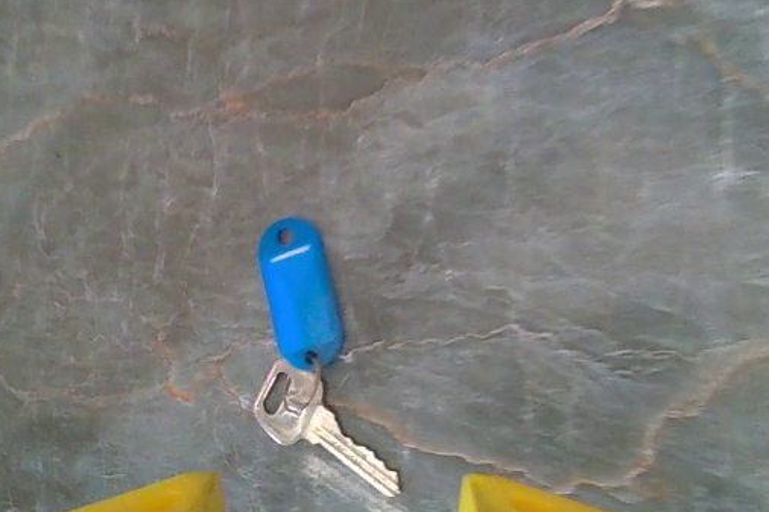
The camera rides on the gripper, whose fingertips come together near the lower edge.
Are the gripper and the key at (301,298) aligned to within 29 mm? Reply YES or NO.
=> YES
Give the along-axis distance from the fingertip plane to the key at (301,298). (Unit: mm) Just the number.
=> 90
